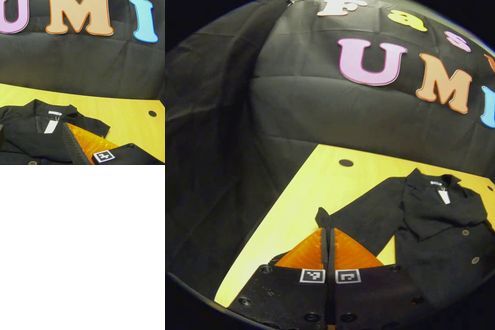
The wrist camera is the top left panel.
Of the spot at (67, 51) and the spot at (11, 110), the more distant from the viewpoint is the spot at (67, 51).
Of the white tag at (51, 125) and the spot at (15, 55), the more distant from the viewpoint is the spot at (15, 55).
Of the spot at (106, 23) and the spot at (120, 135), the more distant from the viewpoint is the spot at (106, 23).
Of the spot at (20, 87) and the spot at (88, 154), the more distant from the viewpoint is the spot at (20, 87).
